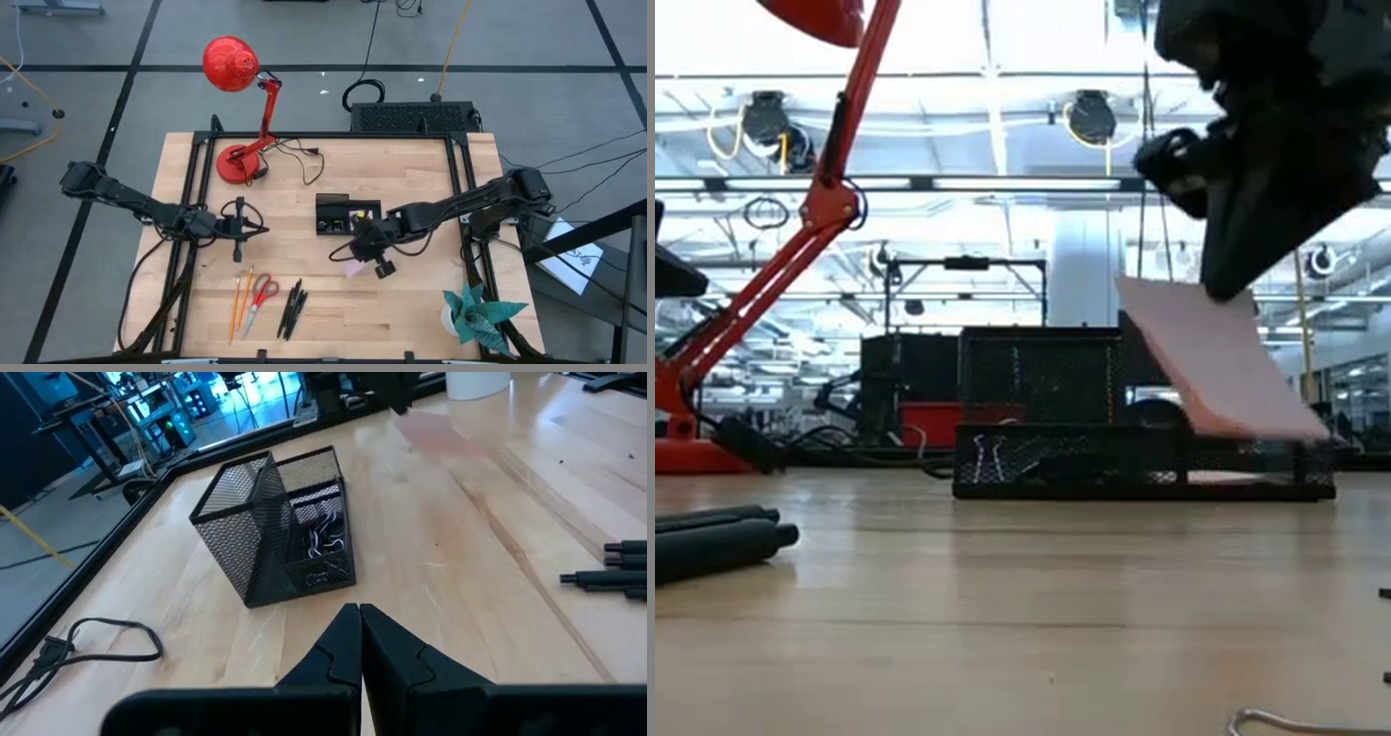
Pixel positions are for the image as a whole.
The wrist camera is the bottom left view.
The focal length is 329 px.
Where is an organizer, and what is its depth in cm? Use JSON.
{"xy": [275, 523], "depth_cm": 29.0}
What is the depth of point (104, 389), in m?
3.418
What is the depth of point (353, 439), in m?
0.544
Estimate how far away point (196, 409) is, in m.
4.239
